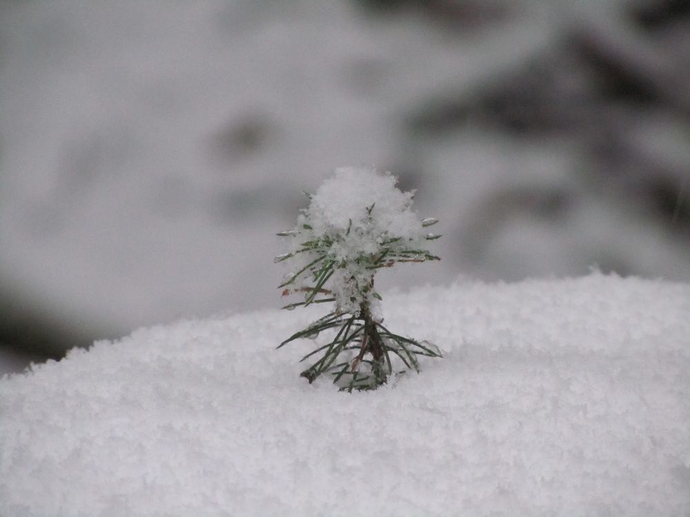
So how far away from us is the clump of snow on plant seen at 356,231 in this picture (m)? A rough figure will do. 0.37
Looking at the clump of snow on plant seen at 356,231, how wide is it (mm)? 48
